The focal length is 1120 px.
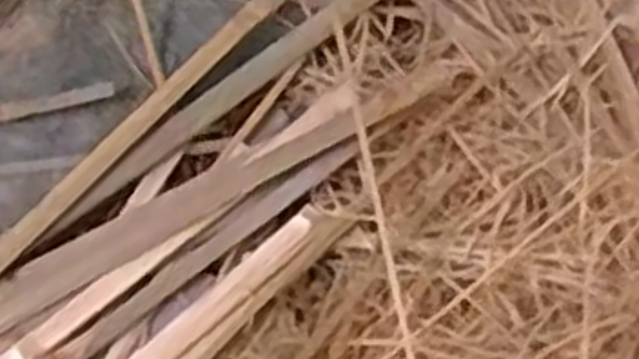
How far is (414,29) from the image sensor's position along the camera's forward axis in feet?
3.395

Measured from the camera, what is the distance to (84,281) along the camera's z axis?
87.7 centimetres

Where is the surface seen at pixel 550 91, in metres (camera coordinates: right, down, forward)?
(0.195, -0.075, 0.948)

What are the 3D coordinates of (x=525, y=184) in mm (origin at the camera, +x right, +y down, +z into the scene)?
(163, 3, 894)

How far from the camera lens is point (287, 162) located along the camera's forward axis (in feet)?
3.015

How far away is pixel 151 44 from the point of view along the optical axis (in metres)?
0.947

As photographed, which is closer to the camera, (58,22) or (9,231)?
(9,231)

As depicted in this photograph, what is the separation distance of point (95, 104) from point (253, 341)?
0.787 ft

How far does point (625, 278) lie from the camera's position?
85.5 centimetres

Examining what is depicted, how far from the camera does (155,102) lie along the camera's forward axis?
933mm

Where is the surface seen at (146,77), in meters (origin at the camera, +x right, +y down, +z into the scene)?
(-0.147, -0.087, 0.934)

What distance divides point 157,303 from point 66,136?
161 mm

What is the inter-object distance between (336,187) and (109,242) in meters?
0.190

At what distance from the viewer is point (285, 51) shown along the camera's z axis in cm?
97.2

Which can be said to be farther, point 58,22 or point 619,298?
point 58,22

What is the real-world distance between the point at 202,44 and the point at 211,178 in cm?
12.0

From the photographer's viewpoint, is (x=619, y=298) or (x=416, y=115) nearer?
(x=619, y=298)

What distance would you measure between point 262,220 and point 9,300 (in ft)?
0.688

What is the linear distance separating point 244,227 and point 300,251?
0.054 metres

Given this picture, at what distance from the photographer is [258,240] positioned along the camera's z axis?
35.84 inches

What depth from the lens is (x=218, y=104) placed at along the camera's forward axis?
953mm
